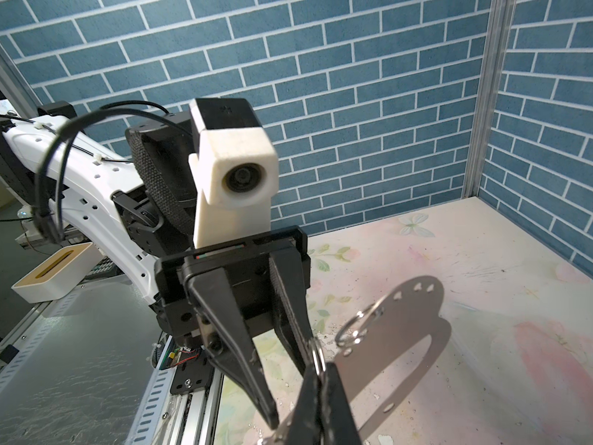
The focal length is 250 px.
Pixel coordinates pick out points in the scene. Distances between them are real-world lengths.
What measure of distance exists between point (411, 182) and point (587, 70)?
15.43 inches

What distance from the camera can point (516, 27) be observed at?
0.520 metres

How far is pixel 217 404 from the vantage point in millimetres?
426

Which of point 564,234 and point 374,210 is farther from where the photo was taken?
point 374,210

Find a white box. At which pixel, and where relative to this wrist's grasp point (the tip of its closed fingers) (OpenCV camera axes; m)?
[53, 277], offset (-0.674, 0.089, 0.662)

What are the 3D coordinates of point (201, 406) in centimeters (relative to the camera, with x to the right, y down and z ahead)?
(-15.6, 28.9, 42.3)

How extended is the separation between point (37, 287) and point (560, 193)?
1.305 m

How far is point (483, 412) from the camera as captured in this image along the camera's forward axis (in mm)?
313

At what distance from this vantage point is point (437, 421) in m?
0.319

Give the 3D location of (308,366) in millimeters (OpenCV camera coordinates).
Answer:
(5, 48, 88)

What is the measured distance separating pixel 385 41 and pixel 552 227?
0.541m

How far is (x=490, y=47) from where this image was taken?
0.563 m

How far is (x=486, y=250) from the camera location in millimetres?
534

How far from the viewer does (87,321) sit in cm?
66.0

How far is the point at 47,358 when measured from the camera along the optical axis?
1.950 ft

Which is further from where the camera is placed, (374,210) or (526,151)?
(374,210)

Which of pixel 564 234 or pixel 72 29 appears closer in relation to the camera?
pixel 564 234

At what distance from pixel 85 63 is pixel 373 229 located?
726 millimetres
